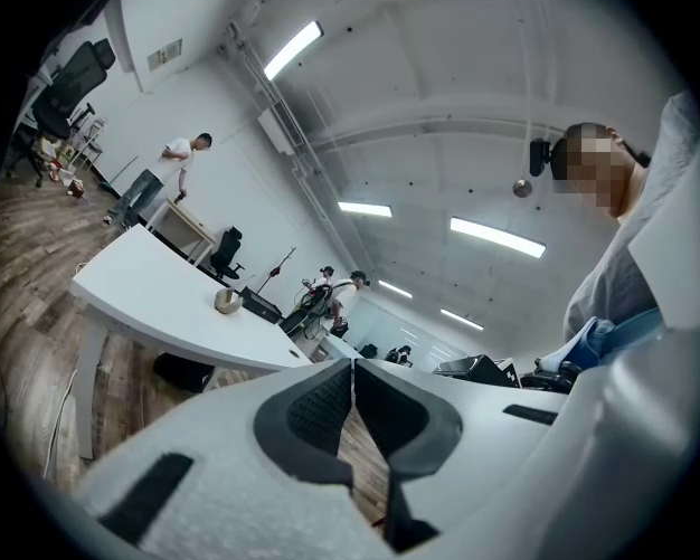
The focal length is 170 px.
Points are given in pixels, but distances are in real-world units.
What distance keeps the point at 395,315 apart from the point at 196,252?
230.56 inches

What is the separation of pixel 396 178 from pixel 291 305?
4235mm

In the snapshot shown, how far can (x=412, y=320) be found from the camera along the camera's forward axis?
5546 mm

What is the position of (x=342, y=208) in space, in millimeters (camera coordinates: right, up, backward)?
(-158, 1537, -3449)

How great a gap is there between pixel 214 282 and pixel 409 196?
3445mm

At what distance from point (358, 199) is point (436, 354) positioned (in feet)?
17.070

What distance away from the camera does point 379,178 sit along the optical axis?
311.8 cm

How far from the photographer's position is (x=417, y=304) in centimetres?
577.4

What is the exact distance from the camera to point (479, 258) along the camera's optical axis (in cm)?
312.7

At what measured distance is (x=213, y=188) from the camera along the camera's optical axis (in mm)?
2452

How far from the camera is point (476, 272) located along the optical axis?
3459 mm

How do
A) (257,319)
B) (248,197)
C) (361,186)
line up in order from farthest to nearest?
1. (361,186)
2. (248,197)
3. (257,319)

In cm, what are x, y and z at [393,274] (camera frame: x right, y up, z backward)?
(163.1, 21.1, -627.2)

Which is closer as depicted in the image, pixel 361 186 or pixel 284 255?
pixel 361 186

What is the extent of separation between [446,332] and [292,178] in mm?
6409

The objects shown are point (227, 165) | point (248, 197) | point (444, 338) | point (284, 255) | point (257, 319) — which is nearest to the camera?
point (257, 319)

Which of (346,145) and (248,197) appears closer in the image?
(346,145)

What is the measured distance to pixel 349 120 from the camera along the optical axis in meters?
2.152

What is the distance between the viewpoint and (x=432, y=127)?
1696 mm

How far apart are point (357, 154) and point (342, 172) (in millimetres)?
740

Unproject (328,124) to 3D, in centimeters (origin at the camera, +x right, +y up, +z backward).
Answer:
(-40.6, 282.2, -239.7)

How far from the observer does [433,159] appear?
7.024 feet

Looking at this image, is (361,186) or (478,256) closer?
(478,256)
